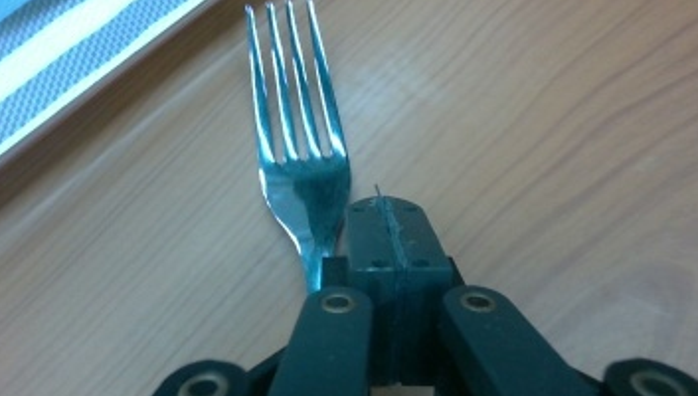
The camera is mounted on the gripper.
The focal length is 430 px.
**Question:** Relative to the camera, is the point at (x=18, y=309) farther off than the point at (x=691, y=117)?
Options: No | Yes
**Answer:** No

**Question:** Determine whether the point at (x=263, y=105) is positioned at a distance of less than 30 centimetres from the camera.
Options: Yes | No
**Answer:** Yes

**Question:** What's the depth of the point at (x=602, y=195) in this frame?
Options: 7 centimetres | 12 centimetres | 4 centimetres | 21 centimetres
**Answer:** 12 centimetres

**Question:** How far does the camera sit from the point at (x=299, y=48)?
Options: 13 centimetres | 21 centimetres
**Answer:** 13 centimetres

